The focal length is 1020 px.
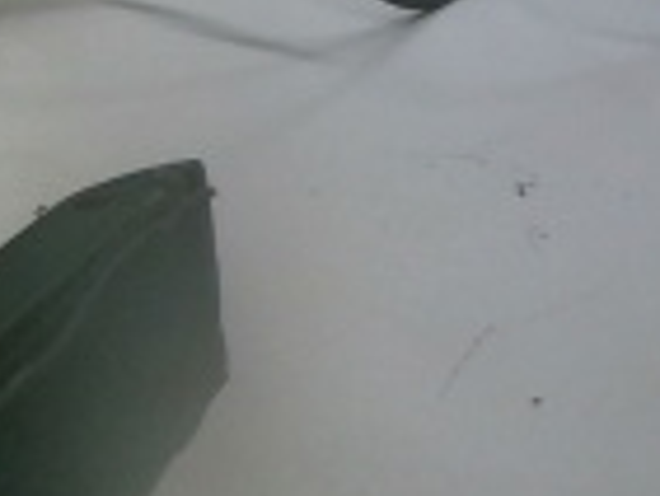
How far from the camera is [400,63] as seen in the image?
0.366 meters

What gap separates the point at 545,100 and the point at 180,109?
119 mm

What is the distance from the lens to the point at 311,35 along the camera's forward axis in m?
0.395

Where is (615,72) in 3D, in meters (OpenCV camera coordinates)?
(0.099, -0.061, 0.343)

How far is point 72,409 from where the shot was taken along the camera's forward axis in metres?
0.075

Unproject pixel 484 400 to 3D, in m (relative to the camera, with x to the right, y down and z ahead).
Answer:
(0.033, 0.032, 0.219)

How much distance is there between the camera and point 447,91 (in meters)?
0.345

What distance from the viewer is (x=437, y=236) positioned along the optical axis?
272mm

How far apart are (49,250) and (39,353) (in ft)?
0.040

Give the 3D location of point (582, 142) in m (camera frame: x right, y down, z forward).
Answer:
(0.077, -0.032, 0.304)

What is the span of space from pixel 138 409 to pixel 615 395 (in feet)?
0.490

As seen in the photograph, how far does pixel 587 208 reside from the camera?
27.4 cm

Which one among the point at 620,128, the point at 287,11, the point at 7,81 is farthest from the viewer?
the point at 287,11

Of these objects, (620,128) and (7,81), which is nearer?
(620,128)

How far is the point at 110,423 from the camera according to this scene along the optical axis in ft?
0.263

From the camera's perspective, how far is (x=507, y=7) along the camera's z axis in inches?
15.81

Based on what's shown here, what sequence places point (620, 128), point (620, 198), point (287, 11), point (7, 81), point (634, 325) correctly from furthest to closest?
point (287, 11), point (7, 81), point (620, 128), point (620, 198), point (634, 325)

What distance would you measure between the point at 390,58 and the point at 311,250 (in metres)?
0.122

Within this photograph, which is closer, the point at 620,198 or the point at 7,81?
the point at 620,198

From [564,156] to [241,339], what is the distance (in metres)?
0.111

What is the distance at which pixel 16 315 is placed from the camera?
7.3cm

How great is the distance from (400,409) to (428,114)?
5.33 inches
